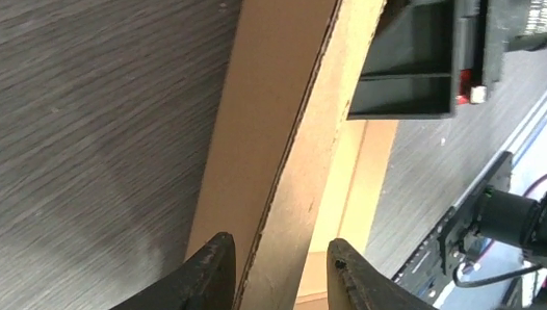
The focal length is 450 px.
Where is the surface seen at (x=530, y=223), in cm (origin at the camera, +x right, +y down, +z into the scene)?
(29.7, 7.8, 50.3)

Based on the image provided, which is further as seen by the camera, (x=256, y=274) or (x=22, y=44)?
(x=22, y=44)

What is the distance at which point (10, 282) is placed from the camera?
0.600ft

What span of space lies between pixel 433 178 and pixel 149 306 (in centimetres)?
42.5

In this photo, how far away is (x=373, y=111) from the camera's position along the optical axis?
10.36 inches

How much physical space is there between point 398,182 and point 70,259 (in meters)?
0.295

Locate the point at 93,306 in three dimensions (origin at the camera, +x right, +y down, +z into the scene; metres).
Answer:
(-0.086, 0.072, 0.212)

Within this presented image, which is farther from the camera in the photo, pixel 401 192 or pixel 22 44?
pixel 401 192

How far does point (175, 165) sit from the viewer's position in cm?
22.9

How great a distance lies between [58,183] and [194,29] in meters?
0.094

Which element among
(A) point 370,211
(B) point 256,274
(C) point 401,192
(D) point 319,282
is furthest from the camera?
(C) point 401,192

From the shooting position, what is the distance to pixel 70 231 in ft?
0.644

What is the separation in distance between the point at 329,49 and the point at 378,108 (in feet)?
0.432

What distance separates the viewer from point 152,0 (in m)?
0.202

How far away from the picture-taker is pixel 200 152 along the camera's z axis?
239 millimetres

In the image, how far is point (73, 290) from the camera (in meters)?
0.203

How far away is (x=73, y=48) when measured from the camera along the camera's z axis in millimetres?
183

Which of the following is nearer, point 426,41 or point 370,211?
point 426,41

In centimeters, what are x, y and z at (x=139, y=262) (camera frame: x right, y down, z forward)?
(-6.8, 5.5, 22.6)

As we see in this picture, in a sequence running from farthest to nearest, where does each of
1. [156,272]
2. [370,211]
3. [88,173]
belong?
1. [370,211]
2. [156,272]
3. [88,173]

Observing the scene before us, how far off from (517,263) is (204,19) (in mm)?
720

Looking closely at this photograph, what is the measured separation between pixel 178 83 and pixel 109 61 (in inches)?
1.40

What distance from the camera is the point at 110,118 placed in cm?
20.0
